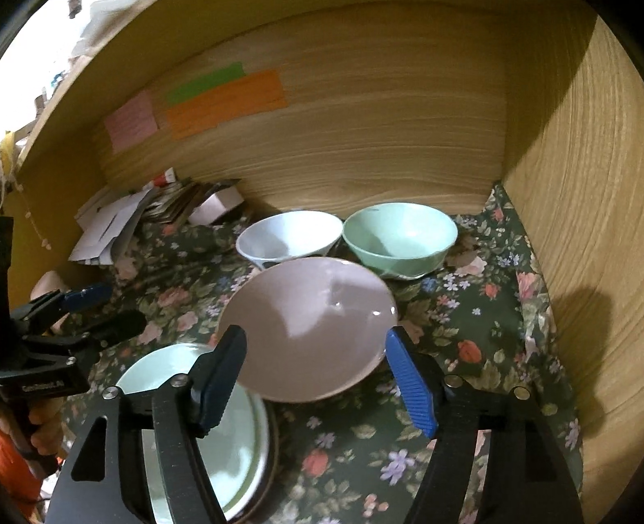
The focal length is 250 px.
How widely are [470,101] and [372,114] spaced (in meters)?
0.145

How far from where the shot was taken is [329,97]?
0.949ft

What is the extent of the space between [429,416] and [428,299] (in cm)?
21.9

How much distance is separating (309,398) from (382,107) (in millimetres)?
340

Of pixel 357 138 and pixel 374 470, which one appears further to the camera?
pixel 357 138

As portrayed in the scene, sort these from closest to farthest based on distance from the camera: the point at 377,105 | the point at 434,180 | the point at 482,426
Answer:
the point at 482,426 → the point at 377,105 → the point at 434,180

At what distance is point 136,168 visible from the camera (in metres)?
0.388

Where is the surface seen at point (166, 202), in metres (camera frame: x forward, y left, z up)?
(0.335, 0.244, 0.096)

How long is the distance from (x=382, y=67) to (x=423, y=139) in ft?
0.382

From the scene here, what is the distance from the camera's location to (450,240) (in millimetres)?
269

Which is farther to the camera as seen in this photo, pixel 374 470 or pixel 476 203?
pixel 476 203

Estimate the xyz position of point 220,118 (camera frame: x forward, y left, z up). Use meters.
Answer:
(0.321, 0.154, 0.223)

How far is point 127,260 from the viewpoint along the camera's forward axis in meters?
0.335

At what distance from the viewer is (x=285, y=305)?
0.875 ft

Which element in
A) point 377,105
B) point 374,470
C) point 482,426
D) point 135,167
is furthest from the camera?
point 135,167

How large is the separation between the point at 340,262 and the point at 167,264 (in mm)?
295

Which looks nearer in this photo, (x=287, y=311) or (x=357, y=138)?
(x=287, y=311)

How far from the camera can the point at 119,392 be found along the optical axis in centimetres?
5.7

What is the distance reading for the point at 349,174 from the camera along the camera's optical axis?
364 millimetres

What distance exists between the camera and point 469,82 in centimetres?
23.0

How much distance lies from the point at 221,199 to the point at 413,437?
379 mm

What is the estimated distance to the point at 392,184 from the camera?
36.3cm

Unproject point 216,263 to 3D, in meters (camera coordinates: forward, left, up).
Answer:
(0.384, 0.170, -0.002)
